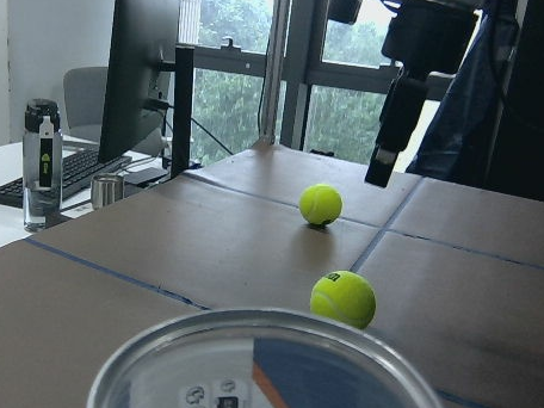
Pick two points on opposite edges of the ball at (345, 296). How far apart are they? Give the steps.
Real size ≈ 6.5 cm
Endpoints: (313, 286), (374, 306)
Apparent size = sqrt((374 - 313)^2 + (306 - 286)^2) = 64 px
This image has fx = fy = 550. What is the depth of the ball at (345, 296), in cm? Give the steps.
Distance = focal length * real size / apparent size = 550 * 6.5 / 64 = 55.9 cm
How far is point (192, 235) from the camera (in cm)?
81.7
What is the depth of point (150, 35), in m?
1.11
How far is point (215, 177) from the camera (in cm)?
111.6
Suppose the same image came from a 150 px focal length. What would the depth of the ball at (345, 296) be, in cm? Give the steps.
Distance = focal length * real size / apparent size = 150 * 6.5 / 64 = 15.2 cm
